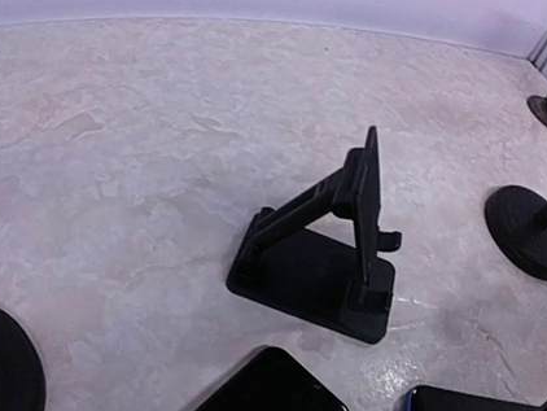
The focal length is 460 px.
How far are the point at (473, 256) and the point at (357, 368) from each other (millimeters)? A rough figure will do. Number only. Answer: 166
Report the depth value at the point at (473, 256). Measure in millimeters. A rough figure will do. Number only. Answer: 377
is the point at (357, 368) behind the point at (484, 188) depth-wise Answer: No.
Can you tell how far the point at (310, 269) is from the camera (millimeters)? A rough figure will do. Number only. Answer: 322
